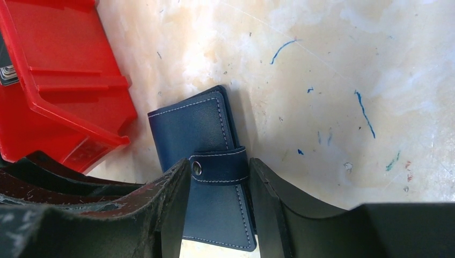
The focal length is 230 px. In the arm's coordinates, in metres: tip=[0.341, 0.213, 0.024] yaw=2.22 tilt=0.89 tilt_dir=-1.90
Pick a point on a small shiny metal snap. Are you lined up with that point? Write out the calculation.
Small shiny metal snap: at (196, 166)
Where the gripper would land if lowered straight down: (221, 162)
Offset right in the image ≈ -0.019 m
Offset up in the image ≈ -0.005 m
Image right, in the arm's axes = (cos(yaw), sin(yaw)) = (cos(2.22), sin(2.22)) = (-0.605, 0.797)
Image up, in the arm's axes = (-sin(yaw), cos(yaw)) = (-0.797, -0.605)
Move = offset right × image right + offset up × image up = -0.019 × (-0.605, 0.797) + (-0.005) × (-0.797, -0.605) = (0.015, -0.012) m
New position = tip + move = (0.341, 0.213) + (0.015, -0.012) = (0.356, 0.201) m
Length of the move = √(0.015² + (-0.012)²) = 0.019 m
Lined up (within 0.02 m)? 0.019 < 0.02, so yes
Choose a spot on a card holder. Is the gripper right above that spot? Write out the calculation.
Card holder: at (191, 124)
Where the gripper would land if lowered straight down: (221, 162)
Offset right in the image ≈ -0.027 m
Offset up in the image ≈ 0.022 m
Image right, in the arm's axes = (cos(yaw), sin(yaw)) = (cos(2.22), sin(2.22)) = (-0.605, 0.797)
Image up, in the arm's axes = (-sin(yaw), cos(yaw)) = (-0.797, -0.605)
Move = offset right × image right + offset up × image up = -0.027 × (-0.605, 0.797) + 0.022 × (-0.797, -0.605) = (-0.001, -0.035) m
New position = tip + move = (0.341, 0.213) + (-0.001, -0.035) = (0.340, 0.178) m
Length of the move = √((-0.001)² + (-0.035)²) = 0.035 m
Lined up (within 0.02 m)? 0.035 ≥ 0.02, so no
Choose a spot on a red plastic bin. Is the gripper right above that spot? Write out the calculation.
Red plastic bin: at (68, 112)
Where the gripper would land if lowered straight down: (221, 162)
Offset right in the image ≈ -0.100 m
Offset up in the image ≈ 0.030 m
Image right, in the arm's axes = (cos(yaw), sin(yaw)) = (cos(2.22), sin(2.22)) = (-0.605, 0.797)
Image up, in the arm's axes = (-sin(yaw), cos(yaw)) = (-0.797, -0.605)
Move = offset right × image right + offset up × image up = -0.100 × (-0.605, 0.797) + 0.030 × (-0.797, -0.605) = (0.037, -0.098) m
New position = tip + move = (0.341, 0.213) + (0.037, -0.098) = (0.378, 0.115) m
Length of the move = √(0.037² + (-0.098)²) = 0.105 m
Lined up (within 0.02 m)? 0.105 ≥ 0.02, so no
